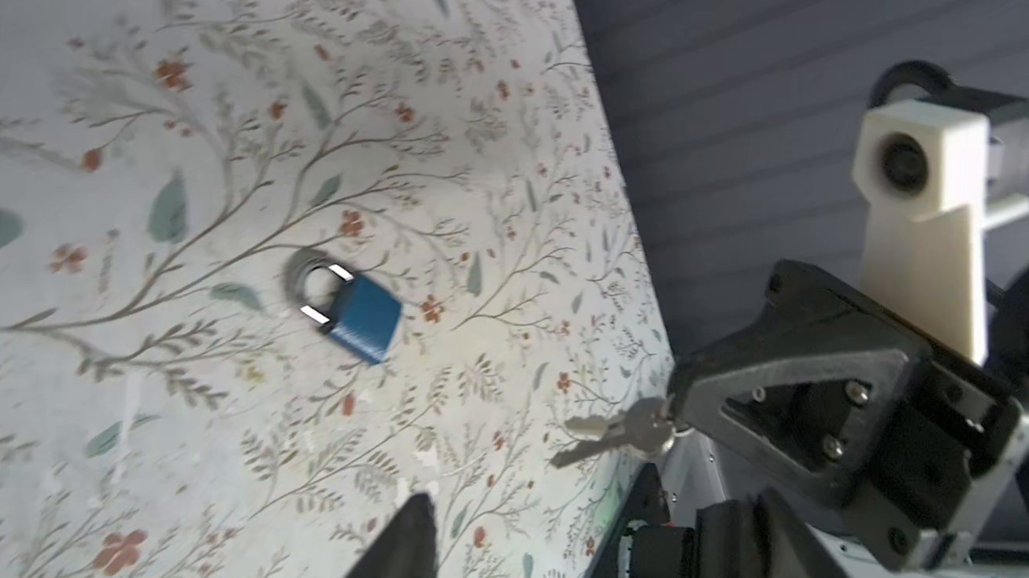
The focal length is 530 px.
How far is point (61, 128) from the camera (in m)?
0.202
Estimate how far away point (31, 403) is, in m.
0.181
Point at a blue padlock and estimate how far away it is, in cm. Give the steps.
Position in the image: (357, 318)
Endpoints: (287, 269), (394, 336)
Apparent span = √((394 − 287)² + (336 − 269)²) = 126 px
Physical span ≈ 6.4 cm
Distance from the camera = focal length × physical span ÷ apparent span = 530 × 6.4 ÷ 126 = 26.9 cm
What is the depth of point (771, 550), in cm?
8.2
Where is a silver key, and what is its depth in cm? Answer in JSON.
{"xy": [640, 428], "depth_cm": 17.9}
